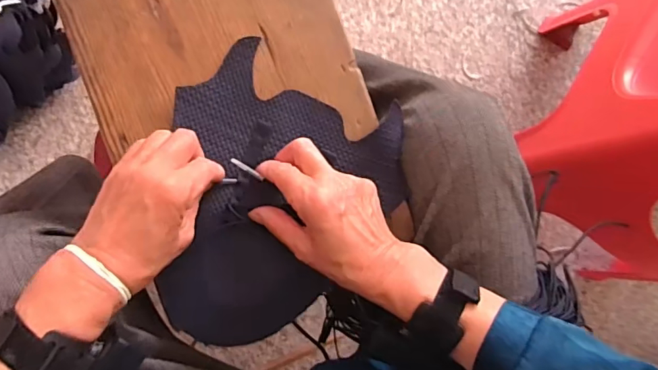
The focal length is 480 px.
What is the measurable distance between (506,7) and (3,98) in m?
0.866

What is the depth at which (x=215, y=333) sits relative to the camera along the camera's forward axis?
401mm

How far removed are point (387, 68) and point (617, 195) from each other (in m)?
0.318

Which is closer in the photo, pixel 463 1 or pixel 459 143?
pixel 459 143

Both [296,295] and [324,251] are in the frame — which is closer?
[324,251]

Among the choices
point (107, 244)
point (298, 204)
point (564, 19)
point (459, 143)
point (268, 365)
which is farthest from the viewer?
point (564, 19)

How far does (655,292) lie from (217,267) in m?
0.881

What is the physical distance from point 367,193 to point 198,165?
13.2 centimetres

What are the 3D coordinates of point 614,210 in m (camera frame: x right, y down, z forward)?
(0.352, 0.031, 0.586)

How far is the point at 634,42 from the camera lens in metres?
0.598

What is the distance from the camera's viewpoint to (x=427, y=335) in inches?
13.88

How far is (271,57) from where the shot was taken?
0.428 metres

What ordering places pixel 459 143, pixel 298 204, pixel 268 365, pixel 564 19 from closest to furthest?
pixel 298 204
pixel 459 143
pixel 268 365
pixel 564 19

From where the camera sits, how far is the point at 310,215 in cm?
35.4

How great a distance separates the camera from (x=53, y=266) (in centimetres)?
31.1

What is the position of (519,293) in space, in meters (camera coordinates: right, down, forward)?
(0.168, 0.096, 0.419)

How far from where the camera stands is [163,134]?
0.363 metres

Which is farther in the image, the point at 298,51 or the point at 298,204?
the point at 298,51

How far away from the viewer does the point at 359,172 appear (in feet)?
1.412

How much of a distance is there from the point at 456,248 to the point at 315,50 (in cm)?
21.7

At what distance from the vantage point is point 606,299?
0.908 meters

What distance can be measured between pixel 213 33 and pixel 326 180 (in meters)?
0.176

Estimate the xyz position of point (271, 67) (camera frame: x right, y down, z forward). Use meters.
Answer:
(-0.052, -0.105, 0.427)
